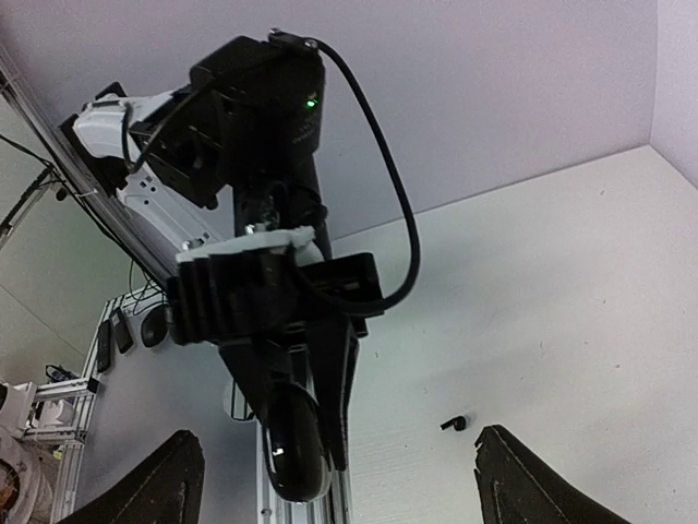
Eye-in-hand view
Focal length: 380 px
closest to cam between the spot at pixel (221,48) and the small black earbud @ (456,421)?
Answer: Closer: the spot at pixel (221,48)
What's the distance to the spot at pixel (67,35) from the camera position? Round it.
Answer: 39cm from the camera.
Determine whether the spot at pixel (132,102) is positioned at a distance of less than 24cm from the camera. Write 1 for yes and 0 for no.
Answer: 0
From the small black earbud @ (456,421), how far is the spot at pixel (512,481)? Round it.
Answer: It comes to 37cm.
How far is the spot at pixel (221,48) from the spot at pixel (660,166)? Round it.
Answer: approx 78cm
